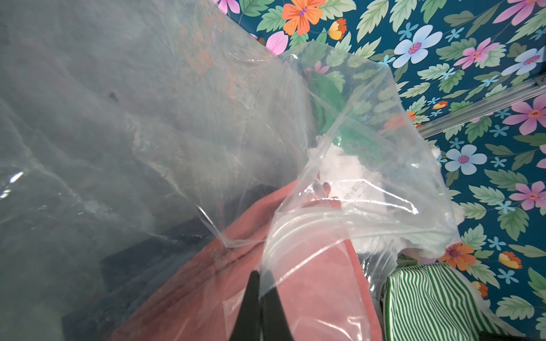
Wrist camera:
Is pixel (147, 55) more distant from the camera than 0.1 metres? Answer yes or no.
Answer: Yes
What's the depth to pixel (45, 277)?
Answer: Pixel (45, 277) sits about 0.112 metres away.
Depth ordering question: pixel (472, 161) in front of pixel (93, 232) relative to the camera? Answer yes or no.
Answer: No
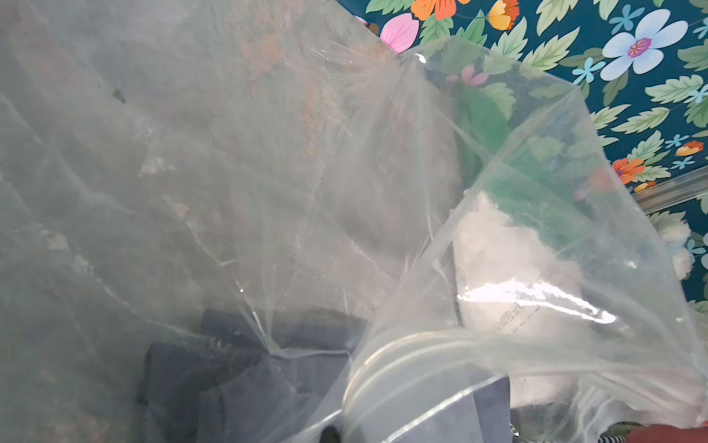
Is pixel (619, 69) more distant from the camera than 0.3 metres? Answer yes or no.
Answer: Yes
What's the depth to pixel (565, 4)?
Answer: Pixel (565, 4) sits about 0.411 metres away.
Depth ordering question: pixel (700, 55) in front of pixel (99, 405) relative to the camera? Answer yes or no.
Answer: No
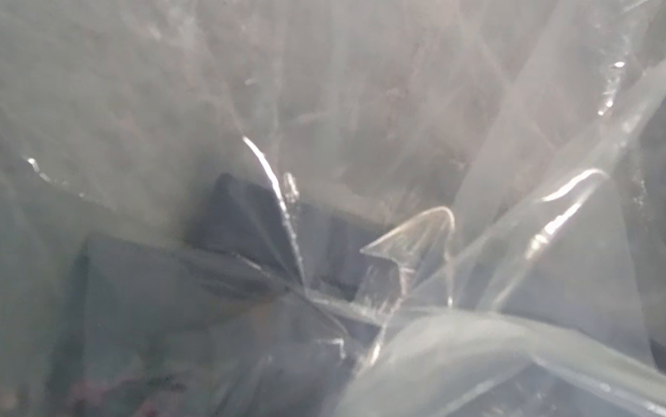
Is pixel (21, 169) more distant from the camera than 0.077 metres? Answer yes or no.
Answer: Yes
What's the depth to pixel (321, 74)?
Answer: Pixel (321, 74) sits about 0.141 metres away.
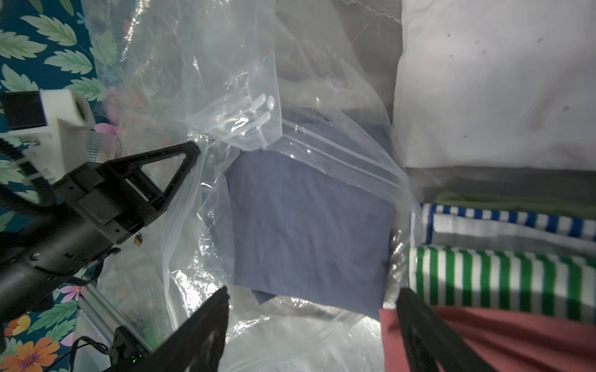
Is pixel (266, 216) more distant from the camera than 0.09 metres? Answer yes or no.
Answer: Yes
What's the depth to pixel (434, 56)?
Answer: Pixel (434, 56) sits about 0.171 metres away.
